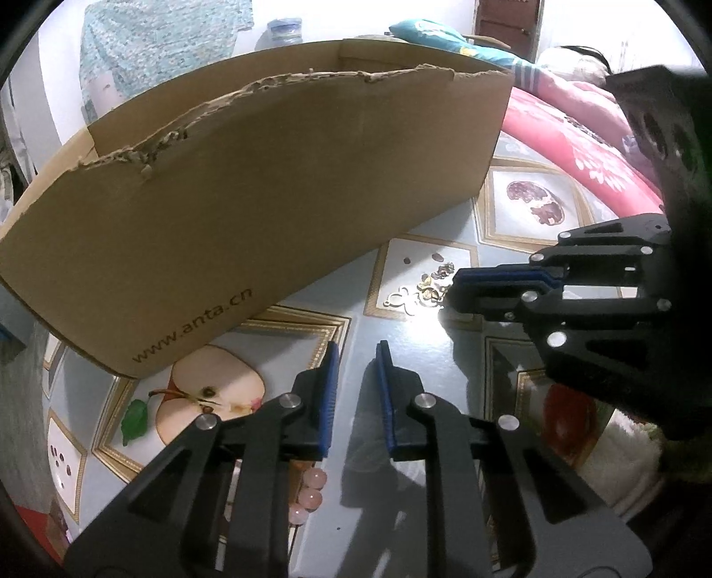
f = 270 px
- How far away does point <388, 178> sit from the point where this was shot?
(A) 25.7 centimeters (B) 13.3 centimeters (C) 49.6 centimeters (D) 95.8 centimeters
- B
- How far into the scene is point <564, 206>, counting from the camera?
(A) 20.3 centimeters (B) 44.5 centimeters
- A
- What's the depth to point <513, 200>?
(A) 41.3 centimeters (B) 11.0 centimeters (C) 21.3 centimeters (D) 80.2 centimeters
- C
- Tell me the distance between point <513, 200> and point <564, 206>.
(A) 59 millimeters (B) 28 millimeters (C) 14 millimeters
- A
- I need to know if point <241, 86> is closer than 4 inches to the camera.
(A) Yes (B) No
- B
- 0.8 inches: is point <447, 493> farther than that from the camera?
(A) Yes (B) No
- A
